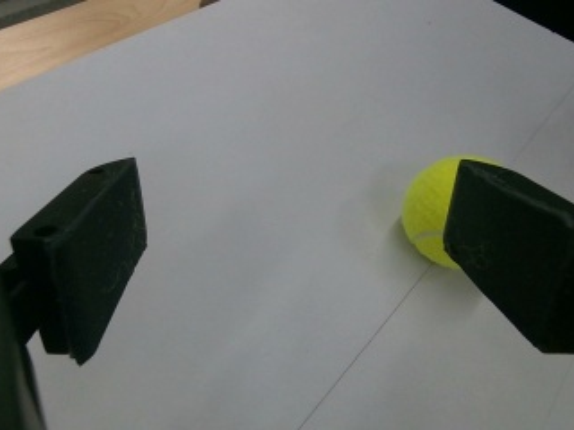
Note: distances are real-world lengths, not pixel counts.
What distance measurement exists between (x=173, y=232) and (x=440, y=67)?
29.7 centimetres

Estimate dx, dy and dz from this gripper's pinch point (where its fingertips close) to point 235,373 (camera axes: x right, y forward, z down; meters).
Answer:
(-0.026, 0.087, 0.084)

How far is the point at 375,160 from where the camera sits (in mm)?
293

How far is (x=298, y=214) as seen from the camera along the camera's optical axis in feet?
0.835

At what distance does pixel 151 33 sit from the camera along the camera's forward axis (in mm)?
335

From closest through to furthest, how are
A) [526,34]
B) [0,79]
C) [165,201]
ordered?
[165,201] < [0,79] < [526,34]

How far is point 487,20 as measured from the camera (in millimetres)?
437

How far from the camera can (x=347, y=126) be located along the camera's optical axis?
308 millimetres

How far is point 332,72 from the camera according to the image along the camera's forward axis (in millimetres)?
341

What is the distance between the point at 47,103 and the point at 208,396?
0.234 metres

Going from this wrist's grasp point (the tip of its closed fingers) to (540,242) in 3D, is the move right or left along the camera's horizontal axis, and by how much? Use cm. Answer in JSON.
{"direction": "right", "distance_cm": 4.9}

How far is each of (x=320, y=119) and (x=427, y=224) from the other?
0.429 ft

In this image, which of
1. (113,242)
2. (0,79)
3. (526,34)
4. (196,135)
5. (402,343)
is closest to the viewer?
(113,242)

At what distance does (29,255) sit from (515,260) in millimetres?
94

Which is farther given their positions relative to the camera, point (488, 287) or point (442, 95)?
point (442, 95)

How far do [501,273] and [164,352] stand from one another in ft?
0.537

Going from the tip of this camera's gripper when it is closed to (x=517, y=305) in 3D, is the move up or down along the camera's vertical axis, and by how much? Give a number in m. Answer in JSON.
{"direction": "down", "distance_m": 0.023}

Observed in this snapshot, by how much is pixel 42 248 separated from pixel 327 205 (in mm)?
210

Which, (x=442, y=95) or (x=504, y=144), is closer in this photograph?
(x=504, y=144)

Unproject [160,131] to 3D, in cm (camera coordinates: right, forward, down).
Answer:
(-9.1, 27.5, -6.0)

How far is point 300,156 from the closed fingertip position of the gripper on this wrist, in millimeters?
178

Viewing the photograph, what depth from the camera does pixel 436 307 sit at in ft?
0.772

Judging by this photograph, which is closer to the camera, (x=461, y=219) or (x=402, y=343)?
(x=461, y=219)

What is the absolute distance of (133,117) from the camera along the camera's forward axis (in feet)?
0.916

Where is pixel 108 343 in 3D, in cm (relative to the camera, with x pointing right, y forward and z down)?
(-9.0, 19.2, 6.5)

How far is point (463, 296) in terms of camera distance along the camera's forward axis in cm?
24.3

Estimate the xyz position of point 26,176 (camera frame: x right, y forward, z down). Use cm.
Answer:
(-16.5, 23.8, -2.4)
